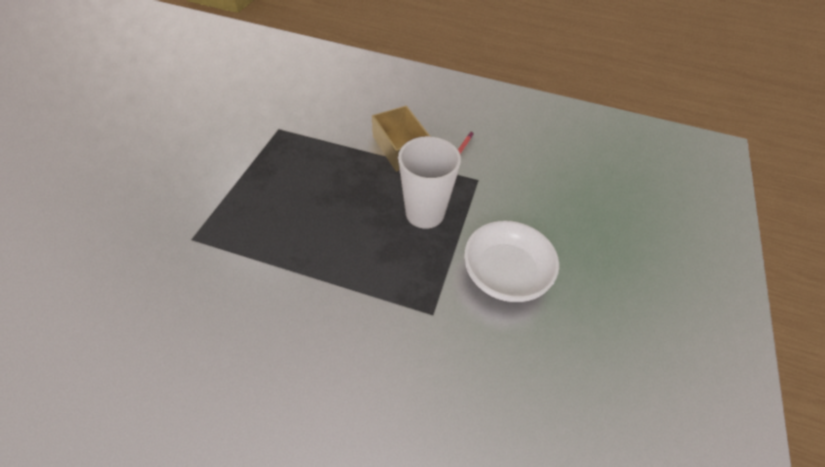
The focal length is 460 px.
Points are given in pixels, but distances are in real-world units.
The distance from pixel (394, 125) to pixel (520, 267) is 288 millimetres.
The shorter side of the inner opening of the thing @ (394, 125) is 50 millimetres.
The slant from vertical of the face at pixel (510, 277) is 90°.
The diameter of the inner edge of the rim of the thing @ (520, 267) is 100 millimetres.
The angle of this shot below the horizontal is 53°.
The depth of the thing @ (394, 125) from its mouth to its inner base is 36 millimetres.
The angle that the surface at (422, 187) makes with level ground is 84°.
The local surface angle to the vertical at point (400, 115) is 0°.
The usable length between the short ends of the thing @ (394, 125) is 76 millimetres.
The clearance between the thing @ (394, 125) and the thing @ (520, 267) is 151 millimetres.
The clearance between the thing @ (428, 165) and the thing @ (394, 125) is 55 millimetres.
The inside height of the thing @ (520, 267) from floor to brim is 22 millimetres.
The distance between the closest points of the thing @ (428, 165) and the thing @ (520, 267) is 48 millimetres.
